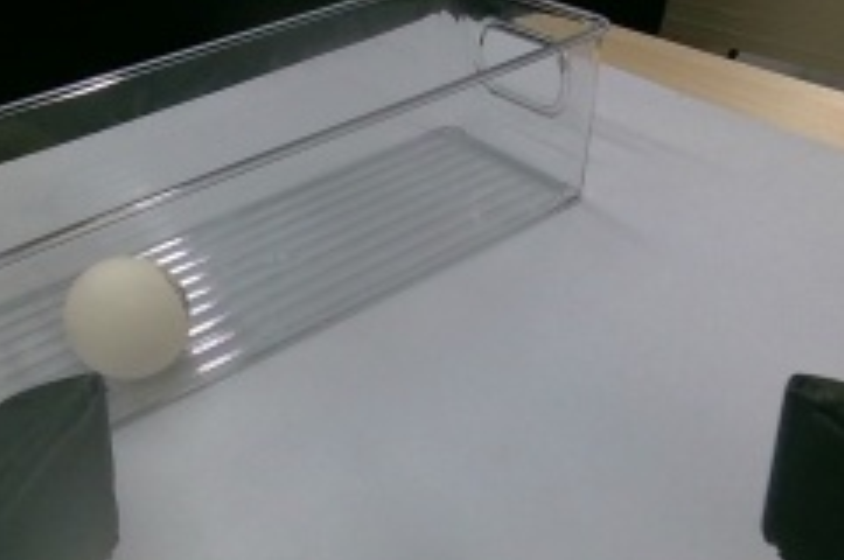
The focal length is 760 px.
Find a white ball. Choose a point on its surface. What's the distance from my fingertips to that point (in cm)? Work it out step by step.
Where the fingertips would meet: at (430, 404), depth ≈ 11.2 cm
White ball: at (127, 316), depth ≈ 22.9 cm
Ahead = object depth - fingertip depth = 22.9 - 11.2 = 11.7 cm
Right of the fingertips ≈ -8.2 cm
Down from the fingertips ≈ -1.9 cm
Straight-line distance = sqrt(ahead^2 + right^2 + down^2) = sqrt(11.7^2 + (-8.2)^2 + (-1.9)^2) = 14.4 cm
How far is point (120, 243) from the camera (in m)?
0.210
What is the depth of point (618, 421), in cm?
23.0
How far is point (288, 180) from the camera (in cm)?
22.9
